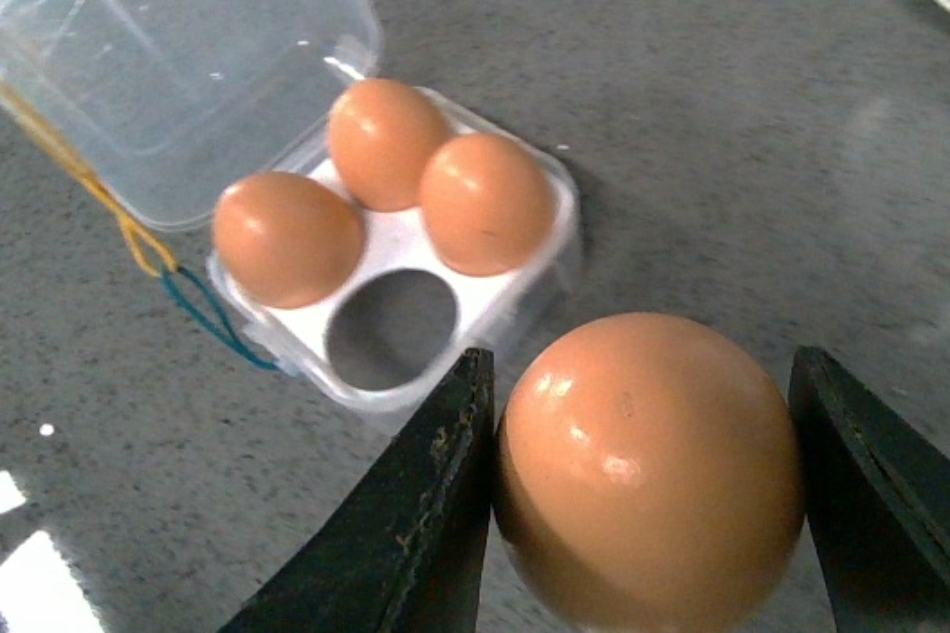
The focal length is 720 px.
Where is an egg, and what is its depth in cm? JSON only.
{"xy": [648, 498], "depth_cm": 7.9}
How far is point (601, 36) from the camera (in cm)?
33.2
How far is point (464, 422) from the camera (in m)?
0.083
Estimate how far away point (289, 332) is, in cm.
22.0
